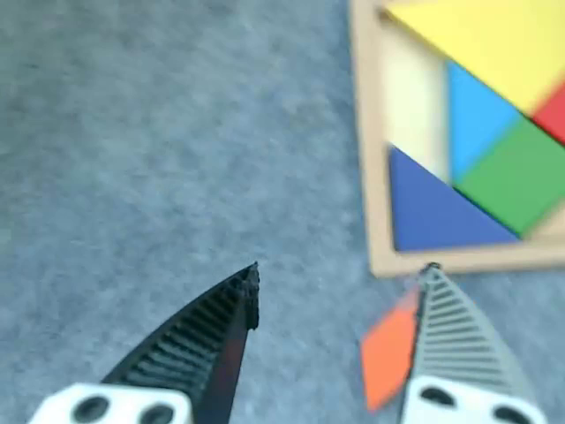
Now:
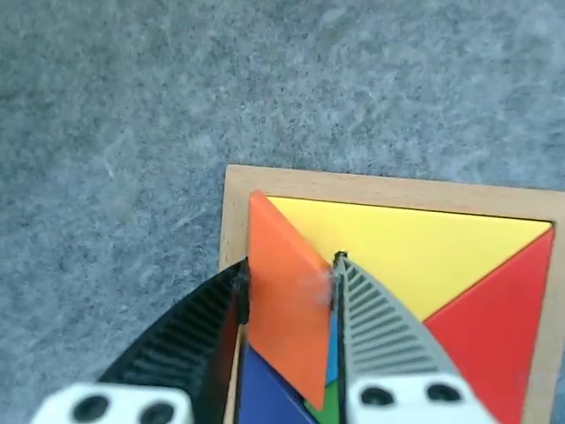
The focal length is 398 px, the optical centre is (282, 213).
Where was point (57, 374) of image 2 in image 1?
[228, 214]
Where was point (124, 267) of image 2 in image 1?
[267, 106]
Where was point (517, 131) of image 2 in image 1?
out of view
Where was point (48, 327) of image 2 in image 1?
[213, 174]
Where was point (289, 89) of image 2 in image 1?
out of view
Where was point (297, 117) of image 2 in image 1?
out of view
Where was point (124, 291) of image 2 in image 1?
[270, 128]
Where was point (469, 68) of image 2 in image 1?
out of view
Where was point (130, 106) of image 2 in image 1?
out of view
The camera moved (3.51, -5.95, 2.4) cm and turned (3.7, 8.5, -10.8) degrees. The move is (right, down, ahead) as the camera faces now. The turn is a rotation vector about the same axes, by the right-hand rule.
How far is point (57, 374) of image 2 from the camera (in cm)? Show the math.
Same point in image 1: (228, 214)
Lens distortion: small
Corrected for the turn = (228, 214) rotated by (-3.7, -8.5, 10.8) degrees = (165, 224)
Disparity in y = 224 − 374 = -150 px
Pixels from centre = 224 − 213 = 11 px
Depth = (focal length × move down − pixels from centre × move ahead) / disparity = (398 × (-5.95) − 11 × 2.4) / (-150) = (-2368.1 − 26.4) / (-150) = -2394.5 / (-150) = 16.0 cm
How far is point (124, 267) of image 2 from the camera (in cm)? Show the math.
Same point in image 1: (267, 106)
Lens distortion: small
Corrected for the turn = (267, 106) rotated by (-3.7, -8.5, 10.8) degrees = (226, 125)
Disparity in y = 125 − 267 = -142 px
Pixels from centre = 125 − 213 = -88 px
Depth = (focal length × move down − pixels from centre × move ahead) / disparity = (398 × (-5.95) − (-88) × 2.4) / (-142) = (-2368.1 − (-211.2)) / (-142) = -2156.9 / (-142) = 15.2 cm
